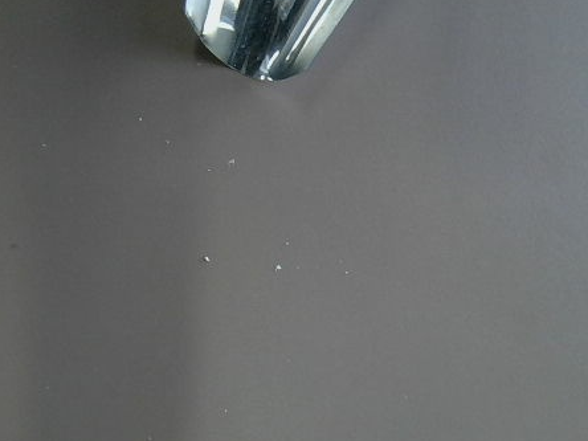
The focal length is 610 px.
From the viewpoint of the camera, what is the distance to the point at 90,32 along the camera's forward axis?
13.31 inches

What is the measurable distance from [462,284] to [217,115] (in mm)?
166

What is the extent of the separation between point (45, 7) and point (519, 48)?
25.6cm

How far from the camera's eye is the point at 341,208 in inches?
13.42

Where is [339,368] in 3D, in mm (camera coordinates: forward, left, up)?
(348, -26, -85)

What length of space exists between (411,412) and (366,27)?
0.715 feet

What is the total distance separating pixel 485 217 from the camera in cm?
33.9

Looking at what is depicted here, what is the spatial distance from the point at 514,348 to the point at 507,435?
0.052 m

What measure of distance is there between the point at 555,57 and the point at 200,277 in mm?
230

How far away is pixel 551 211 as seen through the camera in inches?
13.31

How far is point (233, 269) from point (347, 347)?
7.9cm

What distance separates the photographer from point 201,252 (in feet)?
1.131

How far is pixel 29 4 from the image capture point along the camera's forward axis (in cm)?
33.8

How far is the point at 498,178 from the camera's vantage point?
1.107ft

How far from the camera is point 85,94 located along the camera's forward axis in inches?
13.40

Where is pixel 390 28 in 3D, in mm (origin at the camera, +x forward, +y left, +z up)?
(334, -52, 104)

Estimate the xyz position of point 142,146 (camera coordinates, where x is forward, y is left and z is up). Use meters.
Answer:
(0.341, 0.083, 0.041)

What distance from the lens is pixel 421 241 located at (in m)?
0.341
